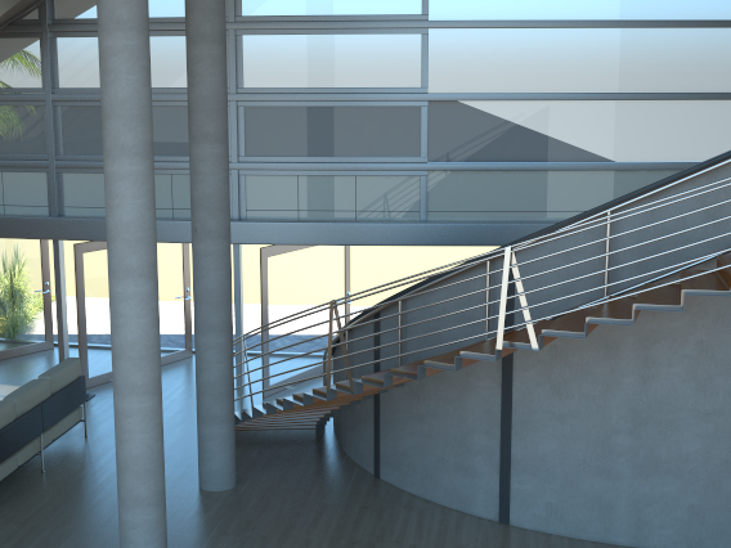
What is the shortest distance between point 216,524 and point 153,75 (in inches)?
265

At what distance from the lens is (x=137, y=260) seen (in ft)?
28.5

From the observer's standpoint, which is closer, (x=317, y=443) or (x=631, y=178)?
(x=317, y=443)

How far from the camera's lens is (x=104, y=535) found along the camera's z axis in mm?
10236

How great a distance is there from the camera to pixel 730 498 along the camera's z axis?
9711 mm

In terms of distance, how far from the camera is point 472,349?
30.2ft

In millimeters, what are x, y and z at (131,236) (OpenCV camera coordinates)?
(-1770, -287, 8644)

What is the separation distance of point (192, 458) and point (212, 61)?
4.37m

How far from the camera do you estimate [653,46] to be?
570 inches

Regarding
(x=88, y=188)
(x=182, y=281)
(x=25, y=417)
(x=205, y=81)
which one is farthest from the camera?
(x=182, y=281)

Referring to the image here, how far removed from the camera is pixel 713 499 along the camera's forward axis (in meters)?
9.73

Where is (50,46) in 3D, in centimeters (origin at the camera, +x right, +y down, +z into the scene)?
(-416, -300, 1511)

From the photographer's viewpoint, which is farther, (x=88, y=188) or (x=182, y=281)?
(x=182, y=281)

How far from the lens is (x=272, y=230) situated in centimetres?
1470

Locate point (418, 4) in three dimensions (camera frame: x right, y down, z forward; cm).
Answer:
(67, -337, 1438)

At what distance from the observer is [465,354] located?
29.9 feet

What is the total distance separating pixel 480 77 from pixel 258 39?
9.44 ft

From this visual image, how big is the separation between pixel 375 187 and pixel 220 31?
4.46 m

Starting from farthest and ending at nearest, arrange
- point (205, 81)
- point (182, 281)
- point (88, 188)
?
point (182, 281) > point (88, 188) > point (205, 81)

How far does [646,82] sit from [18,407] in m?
8.57

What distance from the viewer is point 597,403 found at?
9899 mm

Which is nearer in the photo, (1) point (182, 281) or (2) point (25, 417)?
(2) point (25, 417)

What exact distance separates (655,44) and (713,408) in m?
6.35
